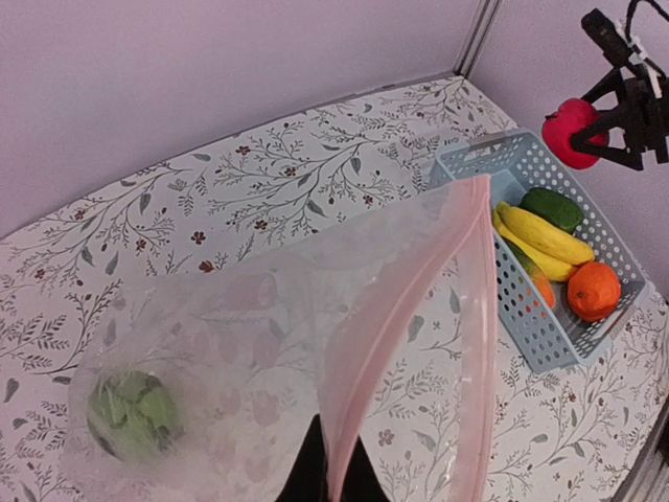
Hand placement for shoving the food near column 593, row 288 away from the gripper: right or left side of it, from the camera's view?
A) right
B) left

B)

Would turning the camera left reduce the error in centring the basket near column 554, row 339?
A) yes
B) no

B)

